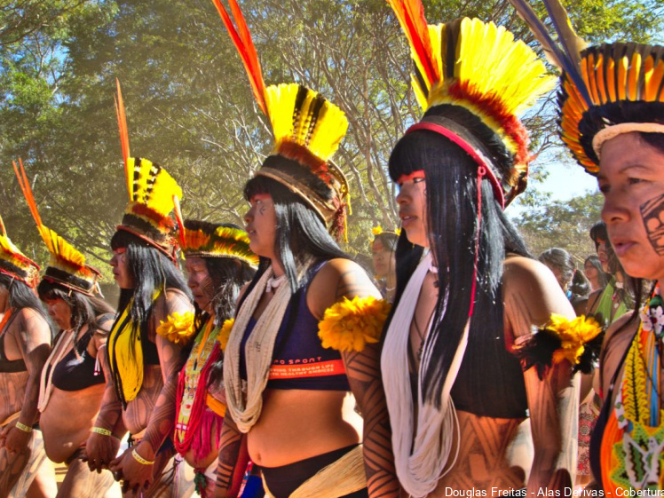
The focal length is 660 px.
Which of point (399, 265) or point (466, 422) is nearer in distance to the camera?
point (466, 422)

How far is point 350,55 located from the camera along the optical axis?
1335 centimetres

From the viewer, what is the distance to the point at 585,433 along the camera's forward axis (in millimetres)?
4533

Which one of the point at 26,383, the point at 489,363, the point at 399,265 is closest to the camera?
the point at 489,363

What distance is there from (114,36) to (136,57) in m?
1.66

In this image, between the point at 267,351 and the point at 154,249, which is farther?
the point at 154,249

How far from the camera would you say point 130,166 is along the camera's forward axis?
5.11 m

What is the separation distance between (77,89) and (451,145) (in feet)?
73.3

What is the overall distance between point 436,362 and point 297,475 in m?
1.01

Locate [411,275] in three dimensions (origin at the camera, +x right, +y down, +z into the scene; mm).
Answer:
(305, 102, 2533)

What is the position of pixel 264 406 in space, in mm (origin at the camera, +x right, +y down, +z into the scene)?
(-301, 697, 2938)

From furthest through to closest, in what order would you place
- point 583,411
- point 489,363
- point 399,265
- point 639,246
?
point 583,411 > point 399,265 > point 489,363 > point 639,246

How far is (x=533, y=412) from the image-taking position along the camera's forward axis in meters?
1.93

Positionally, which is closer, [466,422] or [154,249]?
[466,422]

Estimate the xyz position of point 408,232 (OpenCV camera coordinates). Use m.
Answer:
(0.27, -0.06, 2.30)

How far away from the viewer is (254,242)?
126 inches

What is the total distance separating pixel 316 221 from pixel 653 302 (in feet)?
5.79

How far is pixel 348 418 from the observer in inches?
111

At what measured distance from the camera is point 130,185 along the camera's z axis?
5134 mm

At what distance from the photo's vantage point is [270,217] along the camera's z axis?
10.4 ft

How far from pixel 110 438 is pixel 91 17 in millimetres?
19370

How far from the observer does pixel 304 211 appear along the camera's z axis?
3194 mm

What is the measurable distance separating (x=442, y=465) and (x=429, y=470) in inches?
2.0
